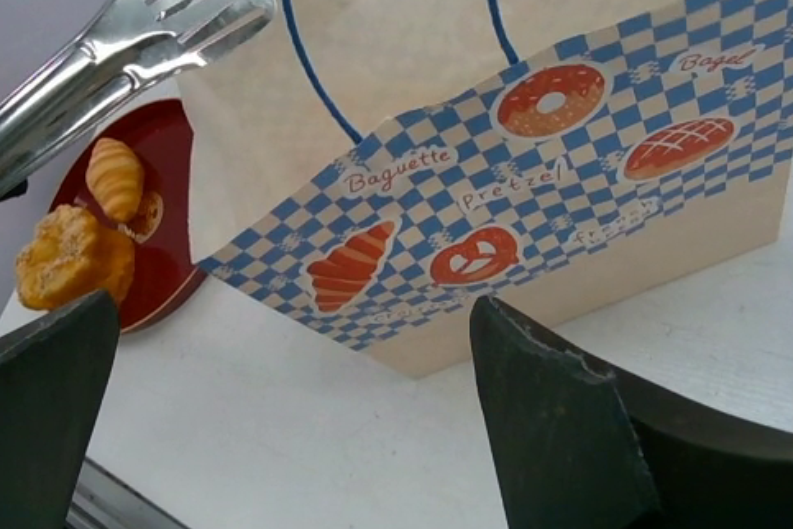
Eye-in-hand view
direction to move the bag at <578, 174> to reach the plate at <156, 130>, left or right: left
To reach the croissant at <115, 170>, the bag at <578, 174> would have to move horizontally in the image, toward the left.
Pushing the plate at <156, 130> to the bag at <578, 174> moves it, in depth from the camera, closer
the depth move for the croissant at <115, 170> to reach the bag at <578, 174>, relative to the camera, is closer
